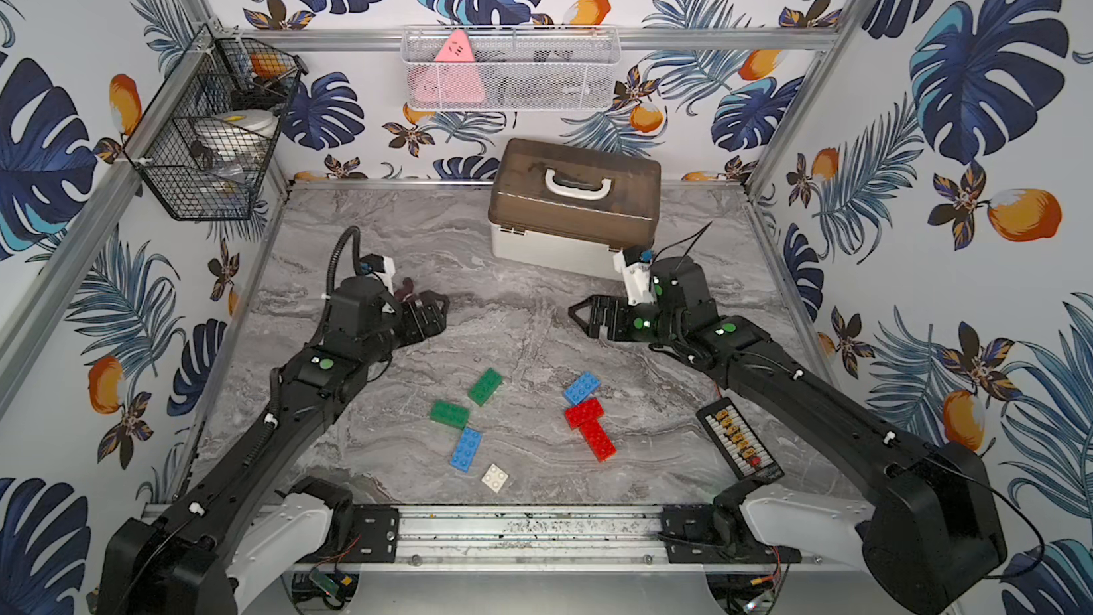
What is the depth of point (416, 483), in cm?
81.4
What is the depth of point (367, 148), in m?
1.203
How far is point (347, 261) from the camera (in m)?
1.096
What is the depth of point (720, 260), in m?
1.095
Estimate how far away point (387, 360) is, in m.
0.714
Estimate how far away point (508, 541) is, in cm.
76.1
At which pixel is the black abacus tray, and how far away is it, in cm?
(726, 424), 85.0 cm
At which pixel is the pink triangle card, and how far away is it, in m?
(447, 79), 0.890 m
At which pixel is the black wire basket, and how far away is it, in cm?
(205, 148), 83.8 cm
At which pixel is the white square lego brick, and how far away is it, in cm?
(495, 478), 80.1 cm
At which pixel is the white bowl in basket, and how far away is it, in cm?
(264, 121), 85.1 cm
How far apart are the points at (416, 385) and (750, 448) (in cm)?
58.5
